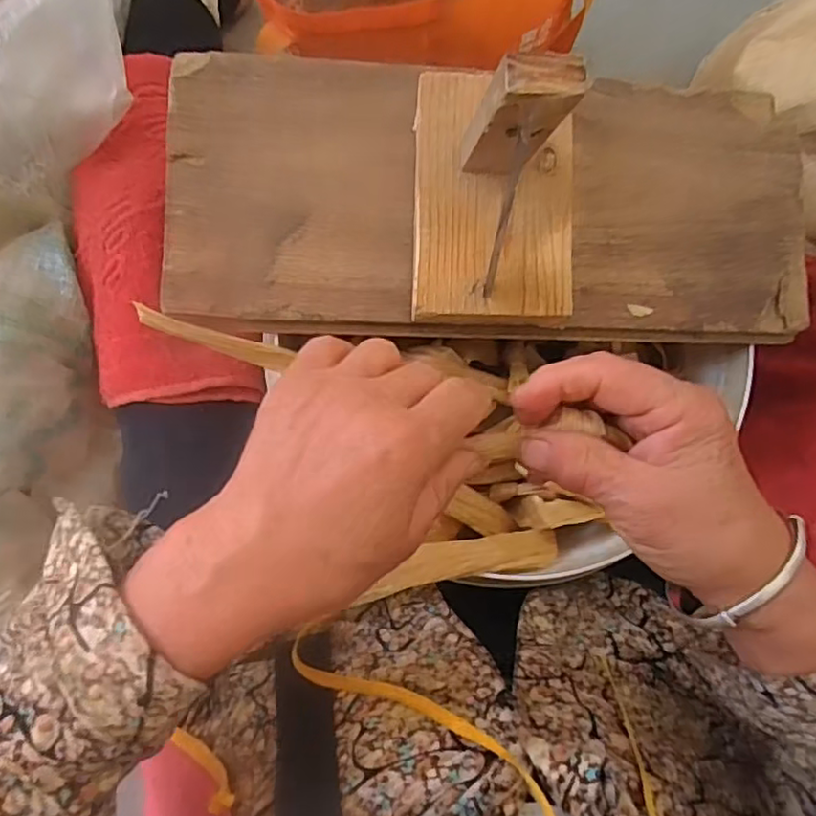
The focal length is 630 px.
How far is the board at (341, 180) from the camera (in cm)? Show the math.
Edges: (164, 192), (804, 212)
Real span: about 32.8 cm
Apparent span = sqrt((804 - 164)^2 + (212 - 192)^2) = 640 px
Distance = focal length * real span / apparent span = 630 * 32.8 / 640 = 32.3 cm
